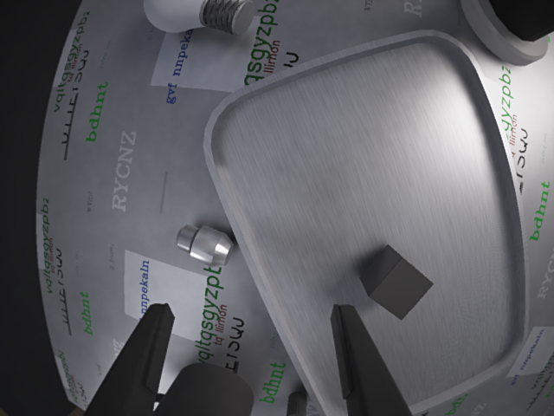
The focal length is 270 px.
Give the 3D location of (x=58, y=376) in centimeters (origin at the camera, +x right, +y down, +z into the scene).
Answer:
(-165.5, 127.5, 129.3)

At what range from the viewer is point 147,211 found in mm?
187

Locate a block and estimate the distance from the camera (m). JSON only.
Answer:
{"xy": [395, 282], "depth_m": 0.140}

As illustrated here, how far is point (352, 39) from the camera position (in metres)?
0.16

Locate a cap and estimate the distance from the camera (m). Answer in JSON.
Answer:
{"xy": [297, 404], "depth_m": 0.177}

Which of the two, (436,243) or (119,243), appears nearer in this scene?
(436,243)

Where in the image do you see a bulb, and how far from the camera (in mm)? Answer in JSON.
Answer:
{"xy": [200, 15], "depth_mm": 135}

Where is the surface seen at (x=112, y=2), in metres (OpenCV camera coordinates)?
(-0.154, -0.193, 0.169)

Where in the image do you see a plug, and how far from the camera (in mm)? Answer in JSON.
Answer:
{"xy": [205, 245], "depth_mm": 160}

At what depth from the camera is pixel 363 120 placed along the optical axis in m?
0.16

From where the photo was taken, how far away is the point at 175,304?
0.19m

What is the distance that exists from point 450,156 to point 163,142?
0.658ft

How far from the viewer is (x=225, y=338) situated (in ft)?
0.63

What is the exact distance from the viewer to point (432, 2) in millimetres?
143

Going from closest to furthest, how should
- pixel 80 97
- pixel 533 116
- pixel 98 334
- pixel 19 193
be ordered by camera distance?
1. pixel 533 116
2. pixel 80 97
3. pixel 98 334
4. pixel 19 193

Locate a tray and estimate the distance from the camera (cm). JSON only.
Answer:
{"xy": [369, 187], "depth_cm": 16.5}

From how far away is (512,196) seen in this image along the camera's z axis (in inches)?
5.71

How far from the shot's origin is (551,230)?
151 millimetres

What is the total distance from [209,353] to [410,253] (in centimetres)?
17.3

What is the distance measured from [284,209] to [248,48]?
0.372ft

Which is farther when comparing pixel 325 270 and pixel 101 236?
pixel 101 236

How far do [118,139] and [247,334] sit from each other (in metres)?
0.18
